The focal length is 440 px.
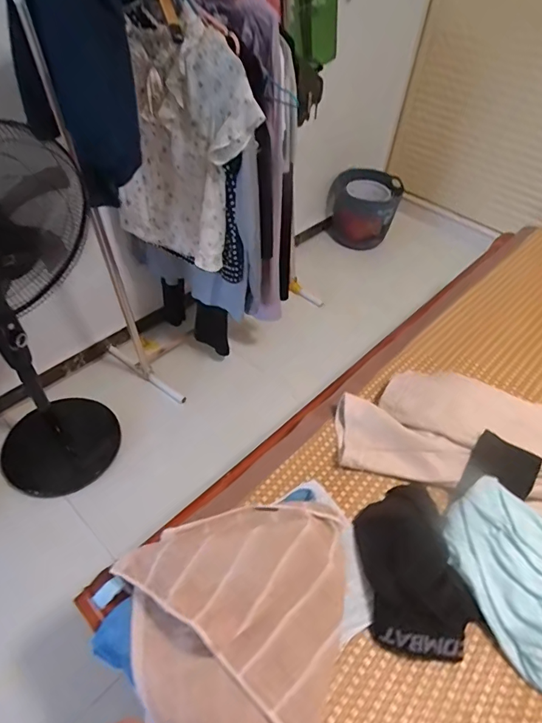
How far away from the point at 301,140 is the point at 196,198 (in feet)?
4.51

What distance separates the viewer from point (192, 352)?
6.434 ft

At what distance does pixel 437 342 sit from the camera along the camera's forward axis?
1169mm

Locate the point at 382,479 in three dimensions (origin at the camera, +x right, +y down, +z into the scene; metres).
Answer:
(0.214, 0.225, 0.843)

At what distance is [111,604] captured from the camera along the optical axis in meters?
0.73

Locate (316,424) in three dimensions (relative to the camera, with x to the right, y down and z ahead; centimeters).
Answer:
(10.1, 13.8, 96.8)

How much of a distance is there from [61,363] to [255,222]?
110.5cm

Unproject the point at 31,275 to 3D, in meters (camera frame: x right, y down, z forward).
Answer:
(-0.536, -0.192, 0.984)

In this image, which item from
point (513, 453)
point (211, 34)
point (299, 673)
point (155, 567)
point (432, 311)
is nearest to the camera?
point (299, 673)

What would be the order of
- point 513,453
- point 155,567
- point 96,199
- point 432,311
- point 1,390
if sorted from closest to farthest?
point 155,567
point 513,453
point 96,199
point 432,311
point 1,390

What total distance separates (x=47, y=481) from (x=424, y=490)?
4.773ft

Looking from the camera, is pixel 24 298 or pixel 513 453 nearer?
pixel 513 453

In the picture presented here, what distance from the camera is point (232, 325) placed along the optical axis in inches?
76.67

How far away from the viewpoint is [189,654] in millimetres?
637

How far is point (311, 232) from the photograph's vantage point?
9.386 ft

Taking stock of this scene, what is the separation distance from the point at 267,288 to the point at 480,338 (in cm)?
72.0

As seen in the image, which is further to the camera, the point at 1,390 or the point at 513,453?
the point at 1,390

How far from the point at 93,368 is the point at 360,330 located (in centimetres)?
120.8

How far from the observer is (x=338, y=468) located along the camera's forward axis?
0.87 metres

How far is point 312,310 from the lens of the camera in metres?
2.00

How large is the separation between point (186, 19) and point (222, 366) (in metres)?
1.31

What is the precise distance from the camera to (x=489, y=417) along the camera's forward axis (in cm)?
89.3

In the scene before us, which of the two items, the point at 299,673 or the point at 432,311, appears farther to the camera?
the point at 432,311
